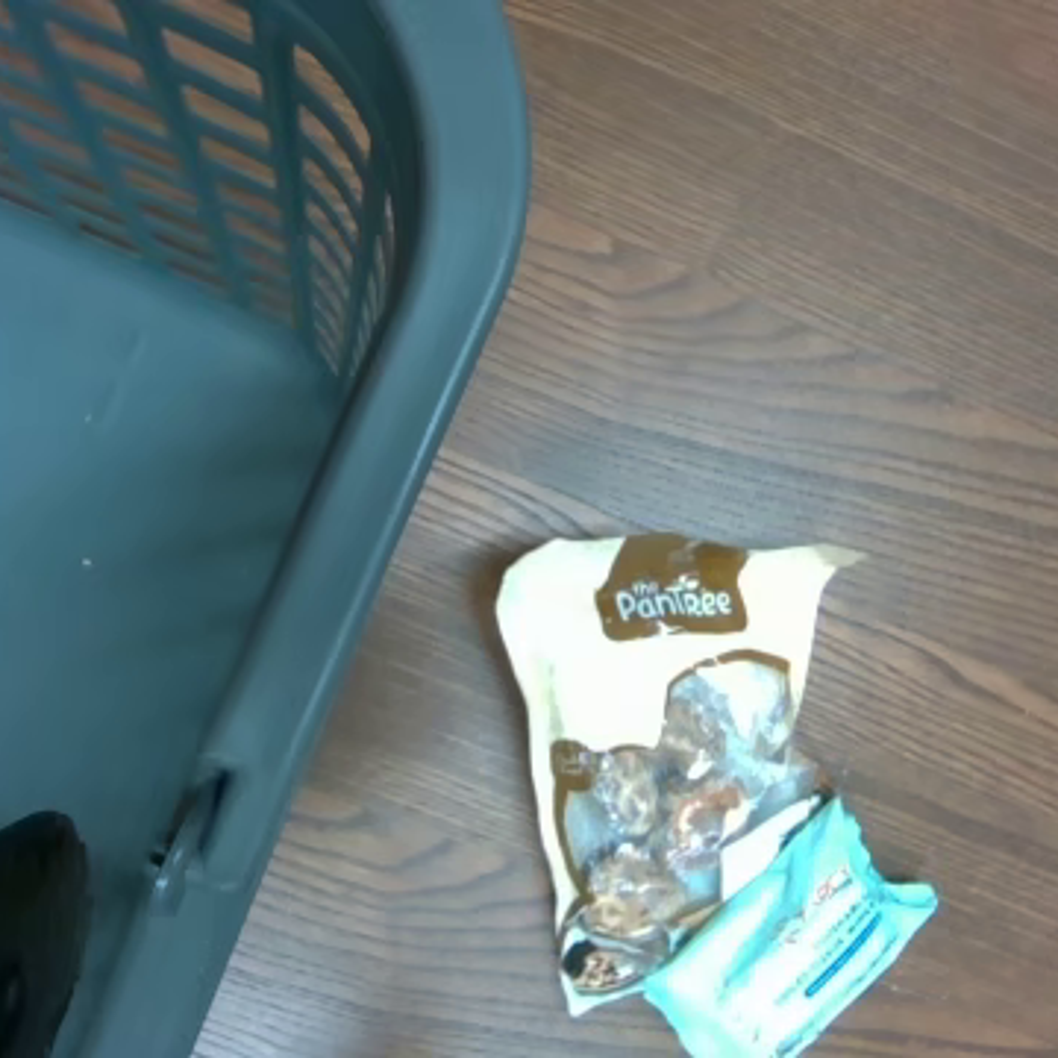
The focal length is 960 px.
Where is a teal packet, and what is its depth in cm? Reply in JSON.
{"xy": [803, 938], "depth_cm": 41.2}
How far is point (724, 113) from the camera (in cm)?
46.5
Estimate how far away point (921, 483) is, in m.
0.470
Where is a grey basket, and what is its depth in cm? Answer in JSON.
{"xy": [74, 248], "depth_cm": 38.8}
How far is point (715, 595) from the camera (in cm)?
41.2
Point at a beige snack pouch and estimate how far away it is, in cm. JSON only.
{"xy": [653, 621], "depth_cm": 40.2}
